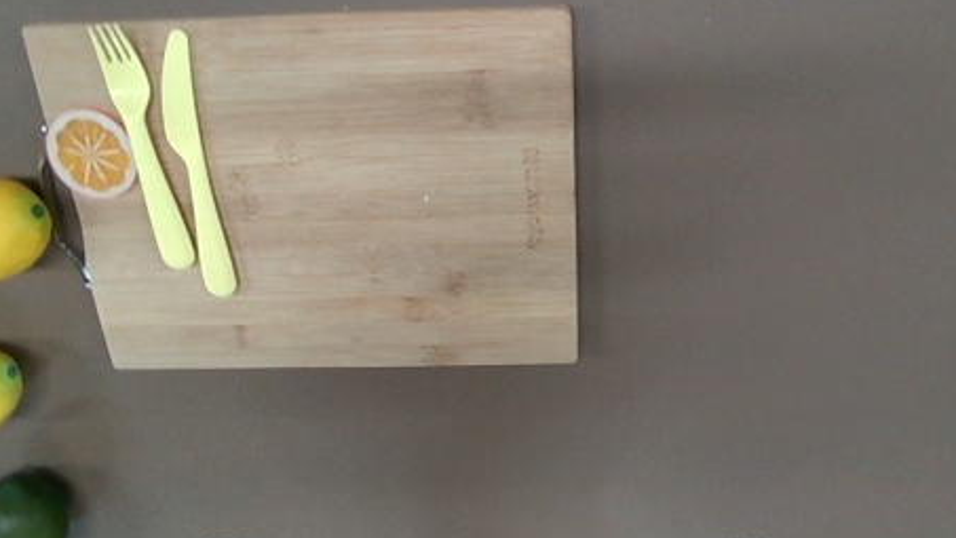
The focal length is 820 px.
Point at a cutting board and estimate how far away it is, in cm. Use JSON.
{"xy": [393, 146], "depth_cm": 50.9}
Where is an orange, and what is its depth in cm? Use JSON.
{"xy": [87, 144], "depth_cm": 50.8}
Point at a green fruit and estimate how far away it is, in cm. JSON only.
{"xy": [17, 524], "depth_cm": 58.3}
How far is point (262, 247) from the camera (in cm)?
53.8
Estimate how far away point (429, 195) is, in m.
0.521
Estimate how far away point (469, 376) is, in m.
0.583
